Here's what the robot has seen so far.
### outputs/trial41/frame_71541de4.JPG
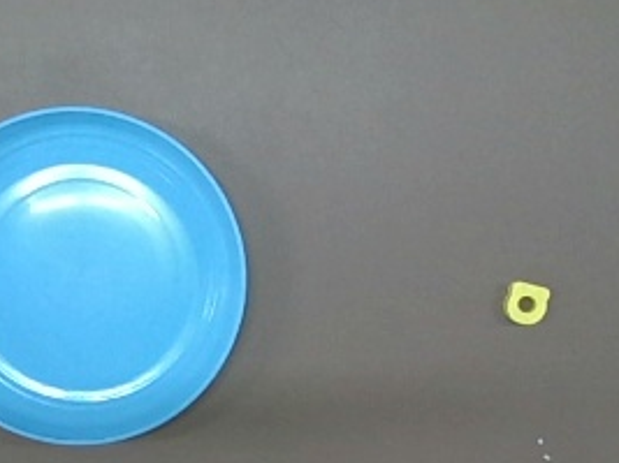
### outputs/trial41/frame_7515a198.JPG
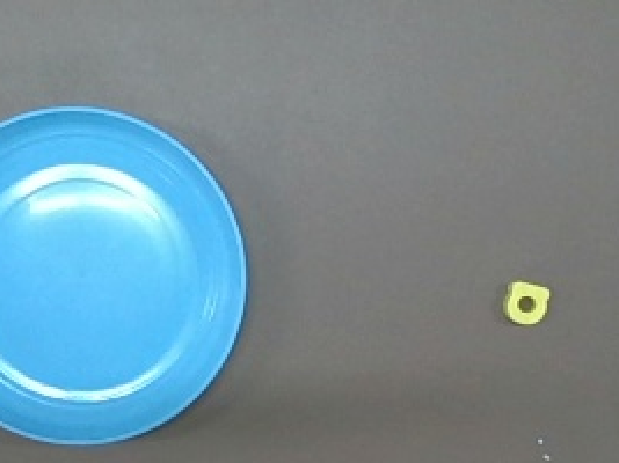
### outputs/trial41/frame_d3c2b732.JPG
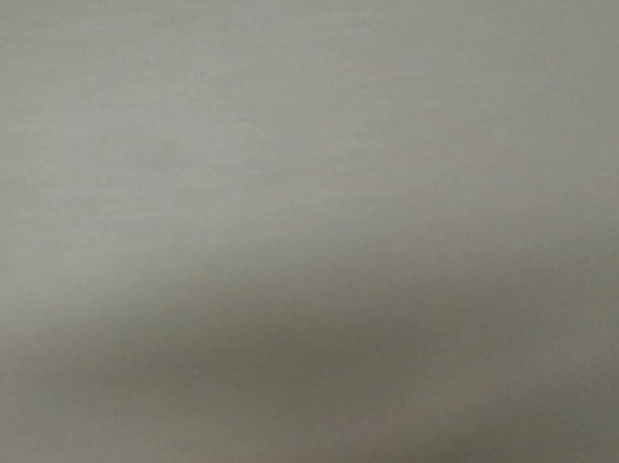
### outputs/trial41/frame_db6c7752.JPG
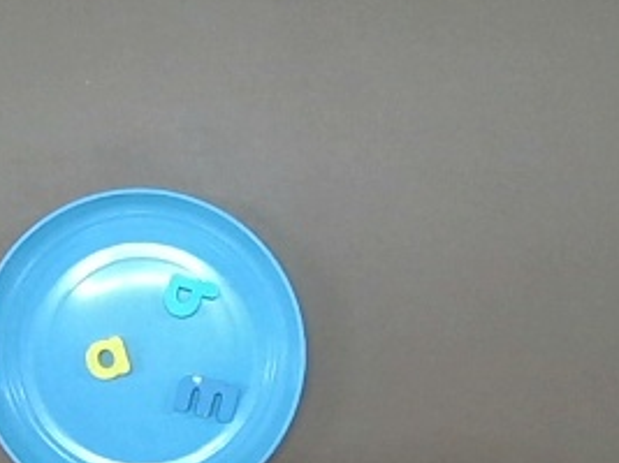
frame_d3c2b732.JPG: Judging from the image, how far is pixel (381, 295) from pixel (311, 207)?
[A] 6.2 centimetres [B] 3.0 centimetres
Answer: B
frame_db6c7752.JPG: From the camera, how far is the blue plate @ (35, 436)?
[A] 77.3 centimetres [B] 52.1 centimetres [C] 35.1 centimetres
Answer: B
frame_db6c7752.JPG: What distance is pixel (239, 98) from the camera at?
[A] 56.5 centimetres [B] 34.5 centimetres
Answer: A
